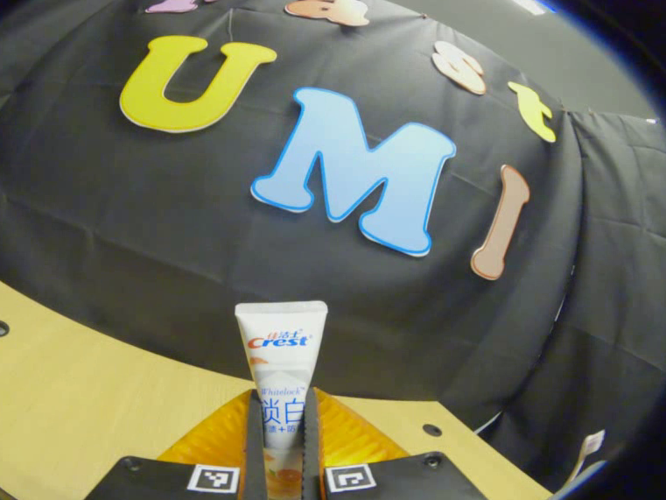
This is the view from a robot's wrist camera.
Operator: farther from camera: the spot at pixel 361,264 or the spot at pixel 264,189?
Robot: The spot at pixel 361,264
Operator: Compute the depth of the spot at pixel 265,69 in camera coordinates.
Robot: 482 millimeters
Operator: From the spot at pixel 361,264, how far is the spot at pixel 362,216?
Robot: 112 millimeters
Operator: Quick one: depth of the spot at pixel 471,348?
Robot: 705 millimeters
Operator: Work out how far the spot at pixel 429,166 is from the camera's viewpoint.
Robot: 609 millimeters
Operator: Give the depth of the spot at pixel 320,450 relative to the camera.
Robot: 75 millimeters
